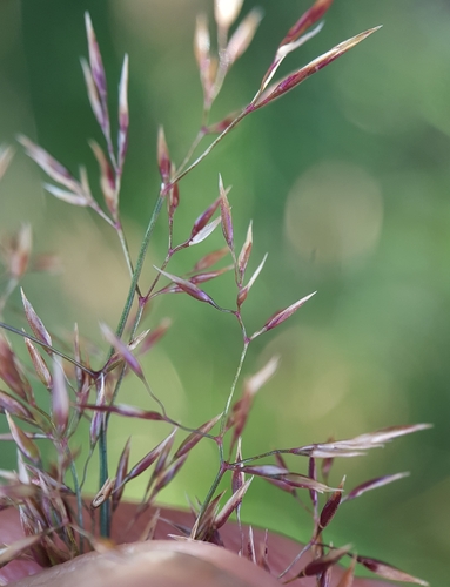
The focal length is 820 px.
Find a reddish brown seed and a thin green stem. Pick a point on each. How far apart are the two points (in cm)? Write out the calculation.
Reddish brown seed: pixel (310, 68), depth ~ 2.2 cm
Thin green stem: pixel (111, 353), depth ~ 2.6 cm
Difference in the image plane ~ 1.0 cm
Depth difference = 2.6 - 2.2 = 0.4 cm
Distance = sqrt(difference in the image plane**2 + depth difference**2) = sqrt(1.0**2 + 0.4**2) = 1.1 cm
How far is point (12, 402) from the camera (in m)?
0.023
